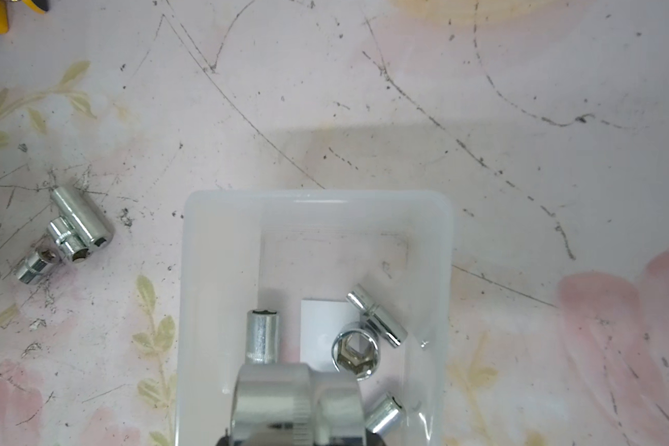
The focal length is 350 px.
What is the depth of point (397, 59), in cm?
19.9
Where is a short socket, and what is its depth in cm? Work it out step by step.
Pixel: (74, 250)
Opposite edges: (53, 220), (81, 259)
Size in the image = √((81 - 53)² + (259 - 220)²) = 48 px
True size ≈ 3.2 cm
Distance from the camera = focal length × true size / size in the image = 350 × 3.2 / 48 = 23.3 cm
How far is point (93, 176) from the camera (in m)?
0.26
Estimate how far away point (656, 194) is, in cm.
16.7
